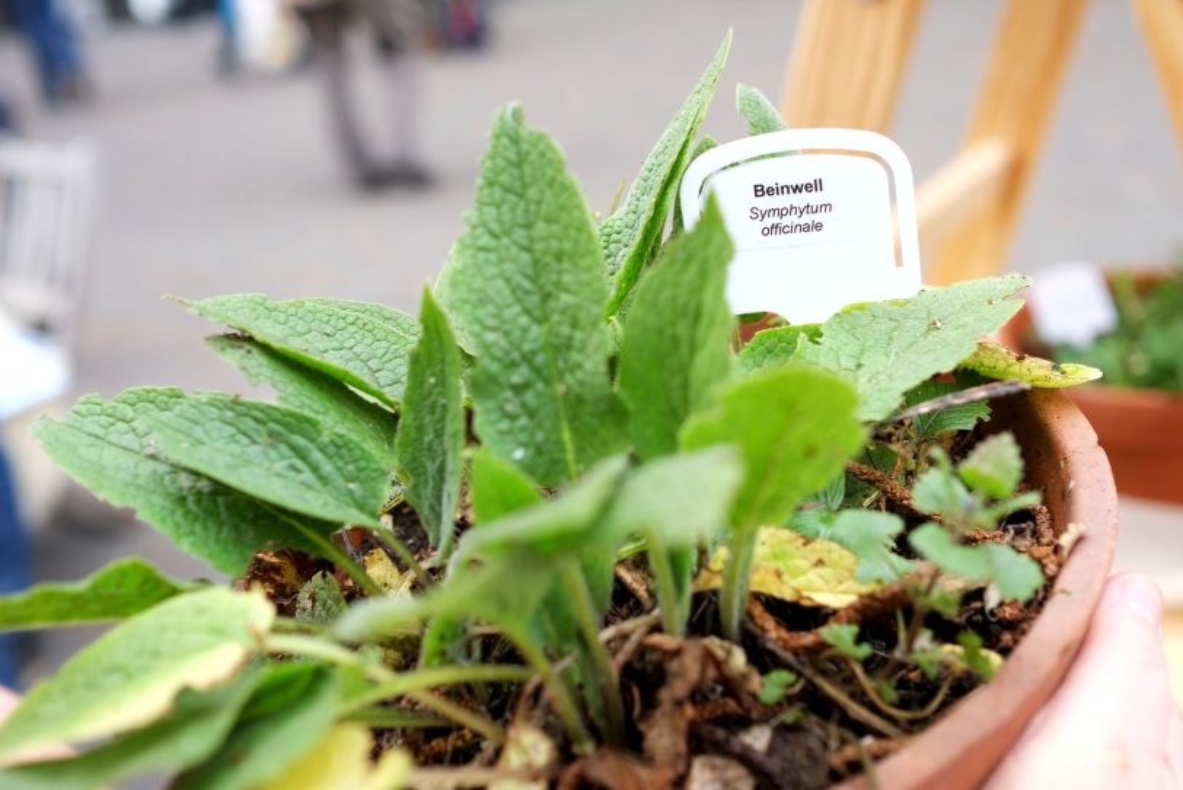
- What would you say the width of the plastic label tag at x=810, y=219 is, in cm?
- Approx. 6.7 centimetres
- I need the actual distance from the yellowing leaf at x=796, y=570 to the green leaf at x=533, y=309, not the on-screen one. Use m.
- Approx. 0.091 metres
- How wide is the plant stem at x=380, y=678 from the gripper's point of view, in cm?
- Approx. 0.3 centimetres
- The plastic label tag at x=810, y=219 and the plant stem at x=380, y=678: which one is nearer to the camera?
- The plant stem
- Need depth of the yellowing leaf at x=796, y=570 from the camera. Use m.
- Approx. 0.393 metres
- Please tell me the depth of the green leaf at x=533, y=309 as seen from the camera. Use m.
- Approx. 0.373 metres
